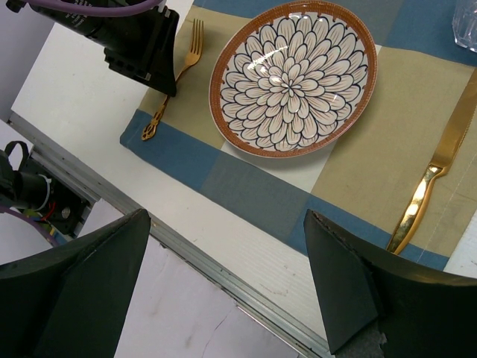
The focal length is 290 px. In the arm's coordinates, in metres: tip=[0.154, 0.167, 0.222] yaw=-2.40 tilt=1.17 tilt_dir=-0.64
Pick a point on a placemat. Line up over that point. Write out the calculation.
Placemat: at (360, 180)
Where the gripper would land: (308, 238)
Offset right in the picture ≈ 0.061 m
Offset up in the picture ≈ 0.061 m
Picture right, in the arm's axes = (cos(yaw), sin(yaw)) = (cos(-2.40), sin(-2.40)) = (-0.737, -0.675)
Picture up, in the arm's axes = (-sin(yaw), cos(yaw)) = (0.675, -0.737)
Move = offset right × picture right + offset up × picture up = 0.061 × (-0.737, -0.675) + 0.061 × (0.675, -0.737) = (-0.004, -0.086) m
New position = tip + move = (0.154, 0.167) + (-0.004, -0.086) = (0.150, 0.081) m
Distance to move = √((-0.004)² + (-0.086)²) = 0.086 m
Lined up to begin with (within 0.02 m)? 0.086 ≥ 0.02, so no
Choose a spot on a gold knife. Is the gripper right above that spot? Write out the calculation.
Gold knife: at (456, 128)
Where the gripper would land: (308, 238)
Offset right in the picture ≈ 0.157 m
Offset up in the picture ≈ 0.107 m
Picture right, in the arm's axes = (cos(yaw), sin(yaw)) = (cos(-2.40), sin(-2.40)) = (-0.737, -0.675)
Picture up, in the arm's axes = (-sin(yaw), cos(yaw)) = (0.675, -0.737)
Move = offset right × picture right + offset up × picture up = 0.157 × (-0.737, -0.675) + 0.107 × (0.675, -0.737) = (-0.043, -0.185) m
New position = tip + move = (0.154, 0.167) + (-0.043, -0.185) = (0.111, -0.018) m
Distance to move = √((-0.043)² + (-0.185)²) = 0.190 m
Lined up (within 0.02 m)? 0.190 ≥ 0.02, so no
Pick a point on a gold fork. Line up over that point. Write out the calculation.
Gold fork: at (194, 54)
Where the gripper would land: (308, 238)
Offset right in the picture ≈ -0.161 m
Offset up in the picture ≈ 0.287 m
Picture right, in the arm's axes = (cos(yaw), sin(yaw)) = (cos(-2.40), sin(-2.40)) = (-0.737, -0.675)
Picture up, in the arm's axes = (-sin(yaw), cos(yaw)) = (0.675, -0.737)
Move = offset right × picture right + offset up × picture up = -0.161 × (-0.737, -0.675) + 0.287 × (0.675, -0.737) = (0.312, -0.103) m
New position = tip + move = (0.154, 0.167) + (0.312, -0.103) = (0.466, 0.064) m
Distance to move = √(0.312² + (-0.103)²) = 0.329 m
Lined up to begin with (within 0.02 m)? 0.329 ≥ 0.02, so no
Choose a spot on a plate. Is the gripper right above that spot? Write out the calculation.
Plate: at (294, 80)
Where the gripper would land: (308, 238)
Offset right in the picture ≈ -0.006 m
Offset up in the picture ≈ 0.199 m
Picture right, in the arm's axes = (cos(yaw), sin(yaw)) = (cos(-2.40), sin(-2.40)) = (-0.737, -0.675)
Picture up, in the arm's axes = (-sin(yaw), cos(yaw)) = (0.675, -0.737)
Move = offset right × picture right + offset up × picture up = -0.006 × (-0.737, -0.675) + 0.199 × (0.675, -0.737) = (0.139, -0.143) m
New position = tip + move = (0.154, 0.167) + (0.139, -0.143) = (0.293, 0.024) m
Distance to move = √(0.139² + (-0.143)²) = 0.199 m
Lined up (within 0.02 m)? 0.199 ≥ 0.02, so no
